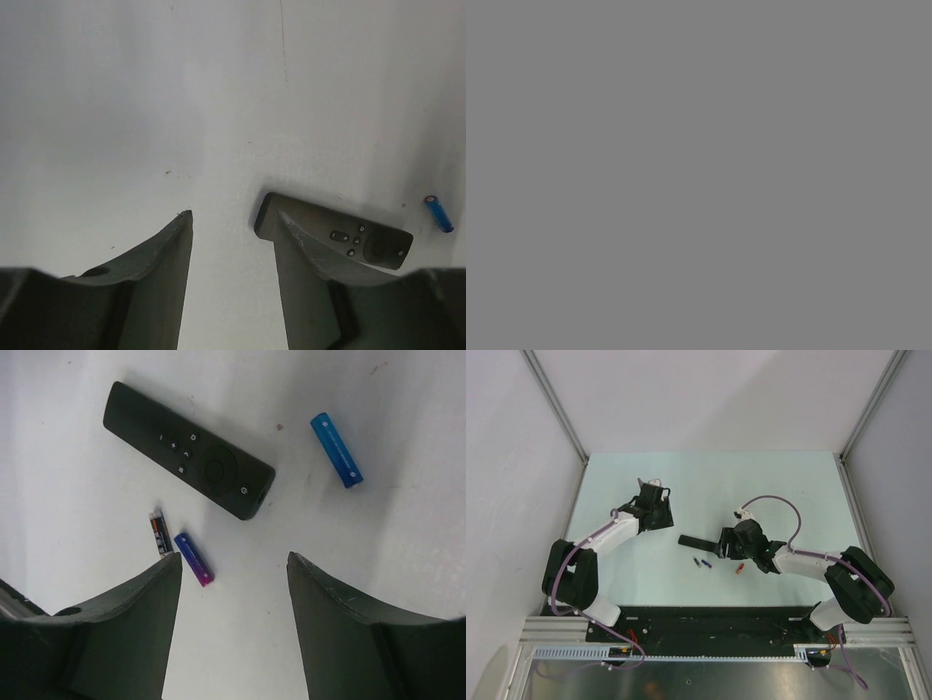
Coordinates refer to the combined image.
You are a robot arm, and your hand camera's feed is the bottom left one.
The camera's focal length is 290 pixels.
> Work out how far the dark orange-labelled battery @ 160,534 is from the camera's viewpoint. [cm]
About 22.3 centimeters.
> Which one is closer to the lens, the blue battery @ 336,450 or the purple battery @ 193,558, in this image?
The blue battery.
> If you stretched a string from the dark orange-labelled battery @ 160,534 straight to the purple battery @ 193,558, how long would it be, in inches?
About 1.4 inches.
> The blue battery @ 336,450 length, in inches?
About 1.7 inches.
